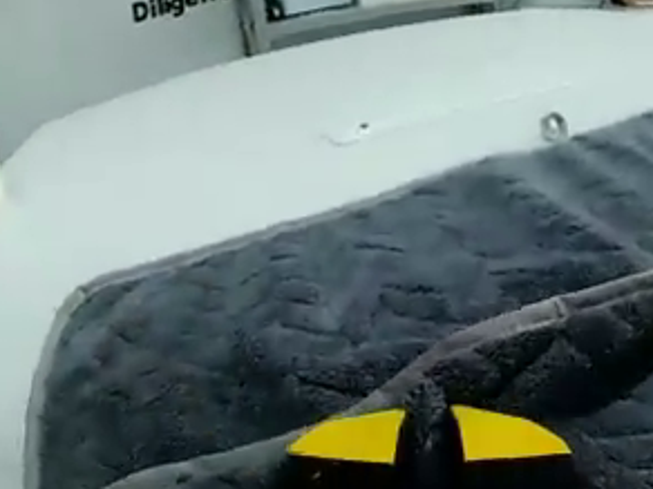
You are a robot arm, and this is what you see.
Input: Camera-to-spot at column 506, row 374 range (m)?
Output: I'd estimate 0.141 m.
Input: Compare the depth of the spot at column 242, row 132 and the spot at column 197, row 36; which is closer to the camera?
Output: It looks like the spot at column 242, row 132 is nearer.
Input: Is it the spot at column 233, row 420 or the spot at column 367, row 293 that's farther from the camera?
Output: The spot at column 367, row 293 is farther.
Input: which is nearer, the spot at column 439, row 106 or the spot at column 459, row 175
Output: It looks like the spot at column 459, row 175 is nearer.
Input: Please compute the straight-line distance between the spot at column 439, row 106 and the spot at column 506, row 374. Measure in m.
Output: Close to 0.344 m.
